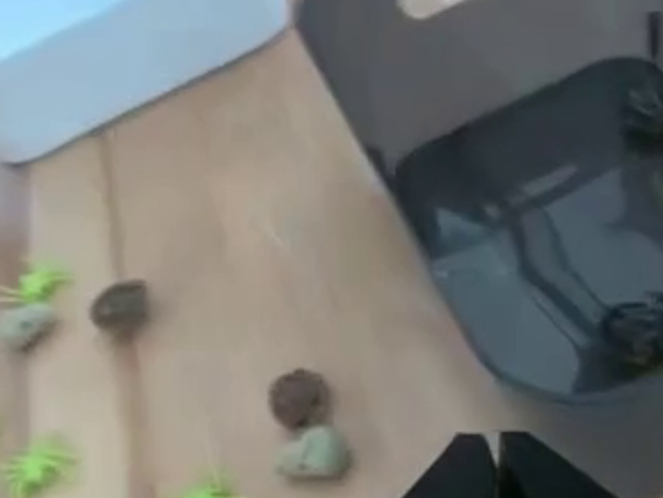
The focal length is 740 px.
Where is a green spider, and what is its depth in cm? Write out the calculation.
Position in the image: (44, 464)
Edge pixels: (9, 491), (67, 447)
Size in the image = √((67 - 9)² + (491 - 447)²) = 73 px
Real size ≈ 2.6 cm
Depth = focal length · real size / size in the image = 740 · 2.6 / 73 = 26.4 cm
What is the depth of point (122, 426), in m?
0.279
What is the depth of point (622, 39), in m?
0.304
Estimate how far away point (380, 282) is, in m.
0.284
